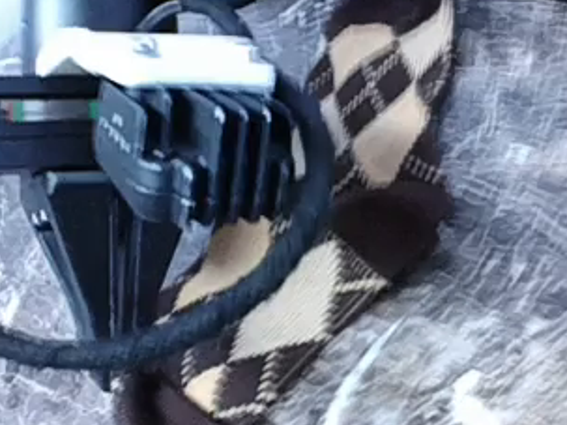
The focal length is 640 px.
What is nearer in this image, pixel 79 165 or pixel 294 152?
pixel 294 152

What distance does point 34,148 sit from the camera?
0.173 m

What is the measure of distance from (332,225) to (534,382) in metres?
0.090

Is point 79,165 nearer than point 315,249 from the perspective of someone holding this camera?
Yes

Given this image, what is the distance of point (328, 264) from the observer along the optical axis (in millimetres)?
211

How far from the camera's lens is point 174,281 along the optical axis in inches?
10.22

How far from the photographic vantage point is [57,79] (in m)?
0.175

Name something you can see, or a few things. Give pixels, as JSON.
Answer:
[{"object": "brown-and-beige sock", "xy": [322, 253]}]

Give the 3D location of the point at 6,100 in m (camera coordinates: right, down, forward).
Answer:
(-0.079, -0.032, 0.171)

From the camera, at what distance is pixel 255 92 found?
134mm

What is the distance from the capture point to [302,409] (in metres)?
0.187

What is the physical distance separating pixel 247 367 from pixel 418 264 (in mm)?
64

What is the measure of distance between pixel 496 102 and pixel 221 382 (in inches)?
5.73

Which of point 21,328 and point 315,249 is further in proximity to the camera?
point 21,328

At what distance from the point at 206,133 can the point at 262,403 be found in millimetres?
103

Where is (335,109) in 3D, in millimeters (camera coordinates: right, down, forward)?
(22, -44, 270)

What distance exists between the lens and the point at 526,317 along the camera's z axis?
17.2cm

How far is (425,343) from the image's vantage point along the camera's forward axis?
18.2 cm
